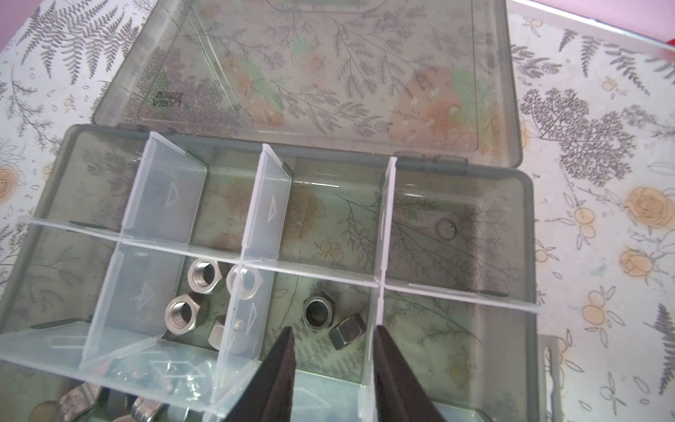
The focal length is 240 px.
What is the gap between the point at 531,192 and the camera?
0.13m

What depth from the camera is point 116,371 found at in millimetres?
126

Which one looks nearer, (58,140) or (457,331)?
(457,331)

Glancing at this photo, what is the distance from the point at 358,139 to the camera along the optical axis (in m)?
0.20

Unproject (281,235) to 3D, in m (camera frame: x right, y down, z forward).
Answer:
(-0.043, 0.017, 0.183)

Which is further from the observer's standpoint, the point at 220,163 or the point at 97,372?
the point at 220,163

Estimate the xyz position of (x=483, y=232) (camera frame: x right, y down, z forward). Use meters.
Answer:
(0.105, 0.014, 0.174)

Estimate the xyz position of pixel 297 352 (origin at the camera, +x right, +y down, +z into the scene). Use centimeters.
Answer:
(-2.8, 9.1, 16.6)

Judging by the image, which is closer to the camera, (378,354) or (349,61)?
(378,354)

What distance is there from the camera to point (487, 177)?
0.14m

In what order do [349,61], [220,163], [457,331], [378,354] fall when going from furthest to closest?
[349,61]
[220,163]
[457,331]
[378,354]

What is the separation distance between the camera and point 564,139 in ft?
0.60

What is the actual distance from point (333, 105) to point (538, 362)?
202mm

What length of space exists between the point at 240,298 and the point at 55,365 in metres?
0.10

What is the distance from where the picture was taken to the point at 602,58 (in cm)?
19.5

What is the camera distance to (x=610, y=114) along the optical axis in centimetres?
18.5

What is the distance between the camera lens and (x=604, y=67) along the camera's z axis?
193 millimetres

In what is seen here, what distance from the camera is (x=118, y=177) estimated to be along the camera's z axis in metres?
0.20

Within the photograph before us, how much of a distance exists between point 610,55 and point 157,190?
1.175ft

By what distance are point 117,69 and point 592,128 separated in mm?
427

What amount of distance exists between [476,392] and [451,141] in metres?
0.16

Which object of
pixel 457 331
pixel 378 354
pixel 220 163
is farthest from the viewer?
pixel 220 163

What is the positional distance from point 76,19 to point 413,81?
1.202ft
